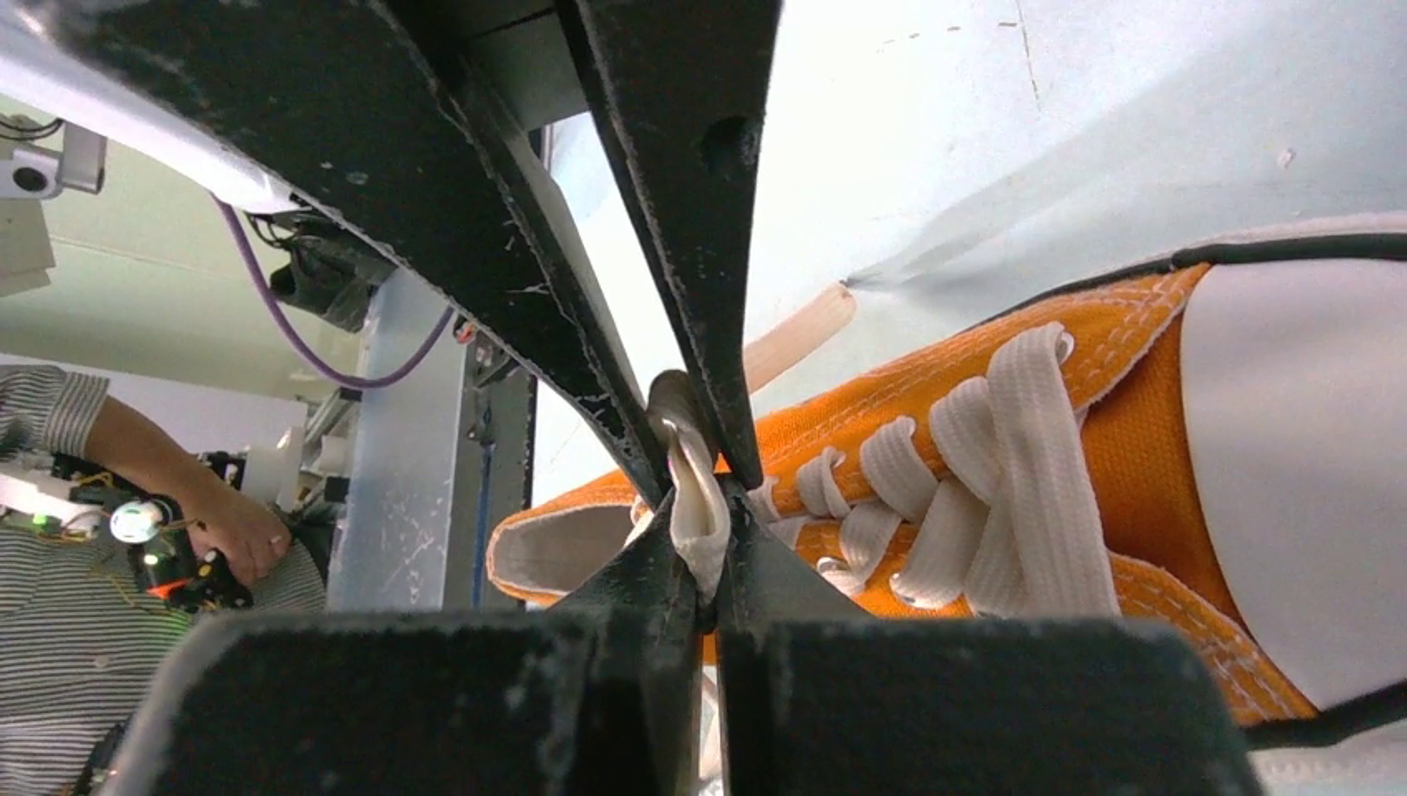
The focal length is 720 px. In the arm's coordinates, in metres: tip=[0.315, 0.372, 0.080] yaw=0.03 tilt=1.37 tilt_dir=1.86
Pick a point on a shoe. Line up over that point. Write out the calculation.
Shoe: at (1120, 456)
Spot straight below the gripper: (919, 521)
Gap right in the image ≈ 0.071 m
Gap up in the image ≈ -0.006 m, ignoring height (the point only appears above the landing spot because of the viewpoint)
Image right, in the arm's axes = (cos(yaw), sin(yaw)) = (cos(0.03), sin(0.03)) = (1.000, 0.030)
Image up, in the arm's axes = (-sin(yaw), cos(yaw)) = (-0.030, 1.000)
Move = gap right × image right + gap up × image up = 0.071 × (1.000, 0.030) + (-0.006) × (-0.030, 1.000) = (0.071, -0.004) m
Target = tip + move = (0.315, 0.372) + (0.071, -0.004) = (0.386, 0.368) m
Length of the move = √(0.071² + (-0.004)²) = 0.071 m
Lined up before moving (within 0.02 m)? 0.071 ≥ 0.02, so no
